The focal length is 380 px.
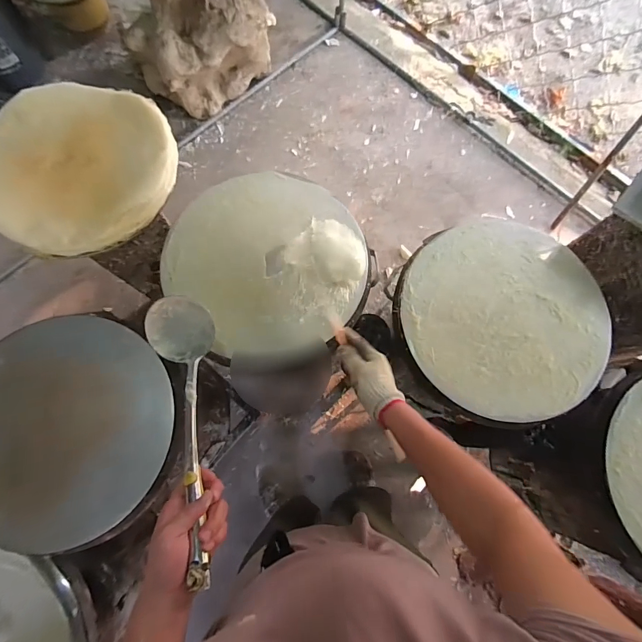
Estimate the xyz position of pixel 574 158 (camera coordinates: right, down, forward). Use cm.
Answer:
(125.2, -79.9, 185.2)

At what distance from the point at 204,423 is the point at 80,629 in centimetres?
41.0

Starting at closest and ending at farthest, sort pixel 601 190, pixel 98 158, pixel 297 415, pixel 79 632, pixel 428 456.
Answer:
pixel 428 456 < pixel 79 632 < pixel 98 158 < pixel 297 415 < pixel 601 190

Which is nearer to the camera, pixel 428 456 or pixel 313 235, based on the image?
pixel 428 456

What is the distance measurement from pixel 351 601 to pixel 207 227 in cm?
64.7

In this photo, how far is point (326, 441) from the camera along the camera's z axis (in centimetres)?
145.1

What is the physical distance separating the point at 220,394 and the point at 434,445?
0.748 m

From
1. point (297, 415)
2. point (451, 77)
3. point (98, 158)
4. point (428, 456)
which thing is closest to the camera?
point (428, 456)

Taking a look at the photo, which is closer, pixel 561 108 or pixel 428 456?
pixel 428 456

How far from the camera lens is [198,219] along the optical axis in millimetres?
739

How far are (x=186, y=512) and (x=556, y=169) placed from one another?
2.129 metres

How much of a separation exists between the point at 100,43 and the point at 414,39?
5.676ft

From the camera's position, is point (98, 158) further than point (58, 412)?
Yes

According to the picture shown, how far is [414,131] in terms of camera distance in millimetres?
1841

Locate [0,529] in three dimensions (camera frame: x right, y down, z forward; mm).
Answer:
(-543, 353, 635)

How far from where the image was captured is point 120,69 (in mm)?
1974

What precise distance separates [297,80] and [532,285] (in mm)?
1764

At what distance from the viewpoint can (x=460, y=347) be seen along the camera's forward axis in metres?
0.697

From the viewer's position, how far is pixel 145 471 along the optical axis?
658 millimetres

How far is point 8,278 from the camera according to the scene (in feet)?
5.246

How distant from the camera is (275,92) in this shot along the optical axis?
1.897 metres

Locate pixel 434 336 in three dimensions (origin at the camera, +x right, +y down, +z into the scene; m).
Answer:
(0.212, 0.029, 0.703)

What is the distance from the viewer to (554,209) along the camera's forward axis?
5.661 ft
